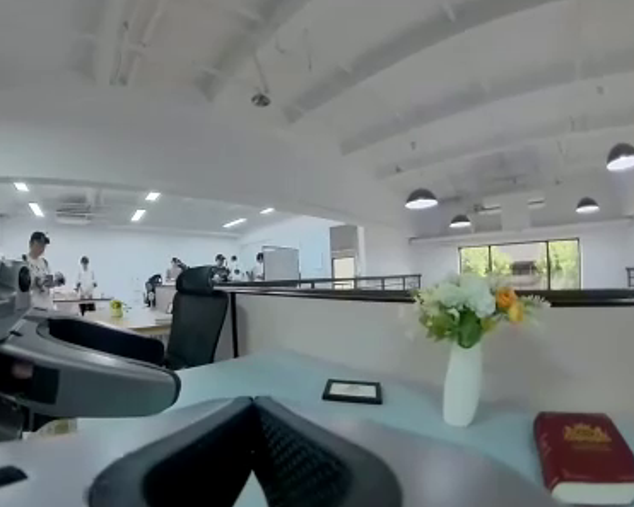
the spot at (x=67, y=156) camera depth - 1.8 m.
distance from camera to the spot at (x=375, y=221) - 5.5 m.
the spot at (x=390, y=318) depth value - 0.8 m.
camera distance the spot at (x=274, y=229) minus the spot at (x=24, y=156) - 3.9 m.
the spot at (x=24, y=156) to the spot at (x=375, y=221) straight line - 5.7 m.
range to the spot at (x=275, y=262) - 5.0 m.
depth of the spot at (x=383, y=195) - 5.7 m.
